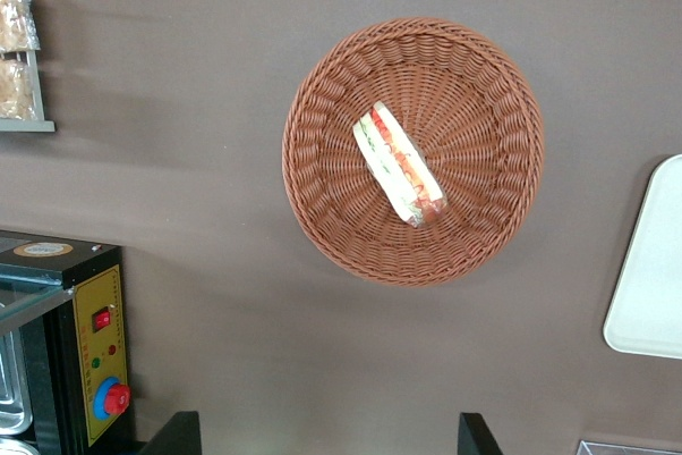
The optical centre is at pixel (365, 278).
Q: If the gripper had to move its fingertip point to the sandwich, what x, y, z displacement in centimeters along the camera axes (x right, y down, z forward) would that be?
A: (4.7, -16.9, 29.5)
